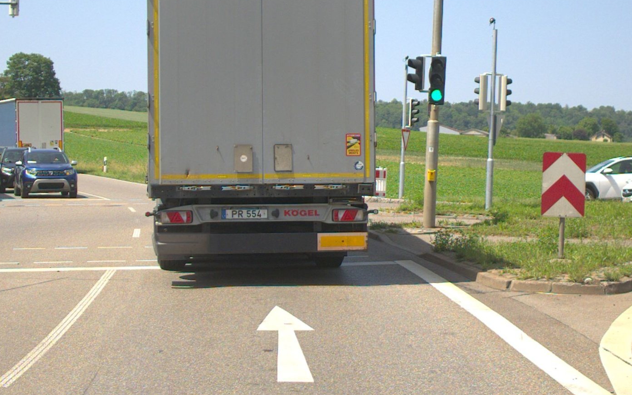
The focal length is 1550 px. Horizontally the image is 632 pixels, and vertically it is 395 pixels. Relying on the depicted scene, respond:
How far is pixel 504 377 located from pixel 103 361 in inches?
116

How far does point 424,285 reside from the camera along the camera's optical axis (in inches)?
686

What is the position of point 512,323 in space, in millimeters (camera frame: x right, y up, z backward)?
(1780, -1129, -14068)

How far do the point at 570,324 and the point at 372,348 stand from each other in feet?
8.29

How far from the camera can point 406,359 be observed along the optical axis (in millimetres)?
11743

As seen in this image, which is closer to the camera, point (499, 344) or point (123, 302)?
point (499, 344)

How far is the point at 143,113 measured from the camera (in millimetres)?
16484

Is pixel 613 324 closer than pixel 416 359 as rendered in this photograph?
No

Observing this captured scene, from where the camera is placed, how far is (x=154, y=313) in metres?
14.8

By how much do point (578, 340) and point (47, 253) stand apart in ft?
38.5

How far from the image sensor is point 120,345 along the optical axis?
1233 cm

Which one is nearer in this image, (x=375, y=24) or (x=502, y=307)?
(x=502, y=307)

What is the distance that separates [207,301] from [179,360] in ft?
14.1

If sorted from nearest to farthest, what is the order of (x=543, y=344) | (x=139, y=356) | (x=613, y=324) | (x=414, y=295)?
1. (x=139, y=356)
2. (x=543, y=344)
3. (x=613, y=324)
4. (x=414, y=295)

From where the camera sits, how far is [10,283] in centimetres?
1789

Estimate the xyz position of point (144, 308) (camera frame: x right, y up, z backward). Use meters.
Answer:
(-1.65, -1.06, -15.00)

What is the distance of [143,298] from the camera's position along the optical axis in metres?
16.1

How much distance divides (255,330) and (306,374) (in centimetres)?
251

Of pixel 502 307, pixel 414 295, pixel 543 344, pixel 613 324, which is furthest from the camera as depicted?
pixel 414 295

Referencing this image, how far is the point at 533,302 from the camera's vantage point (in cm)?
1575

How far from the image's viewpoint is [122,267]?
20.2m

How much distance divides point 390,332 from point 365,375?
2.56 m

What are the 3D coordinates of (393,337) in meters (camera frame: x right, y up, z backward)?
(0.66, -1.17, -13.09)
